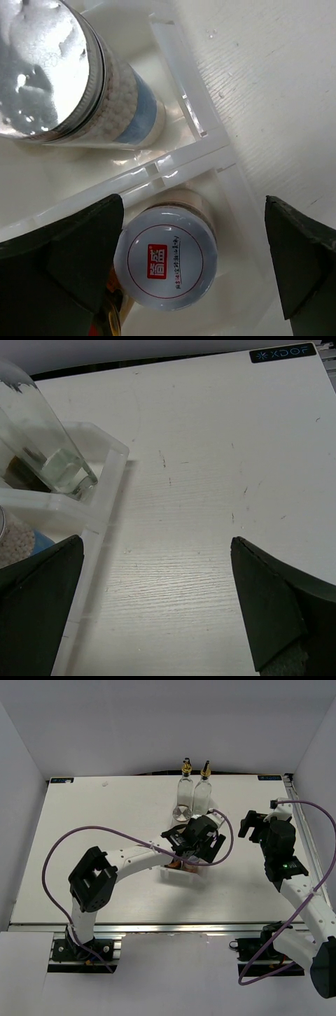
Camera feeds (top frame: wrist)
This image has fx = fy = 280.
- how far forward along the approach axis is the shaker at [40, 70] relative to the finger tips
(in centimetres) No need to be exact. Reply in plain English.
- The shaker at [40, 70] lies ahead of the gripper tips, along the gripper axis, by 1 centimetre.
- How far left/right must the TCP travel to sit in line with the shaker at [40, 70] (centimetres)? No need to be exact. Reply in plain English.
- The horizontal offset in the image from the tool tip to the shaker at [40, 70] is 5 centimetres left.
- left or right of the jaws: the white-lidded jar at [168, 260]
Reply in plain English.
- To reach the white-lidded jar at [168, 260], the hand has to go left.
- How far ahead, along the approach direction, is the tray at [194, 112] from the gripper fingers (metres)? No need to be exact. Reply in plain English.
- In the gripper's forward direction, the gap from the tips to the tray at [194, 112] measures 0.08 metres.
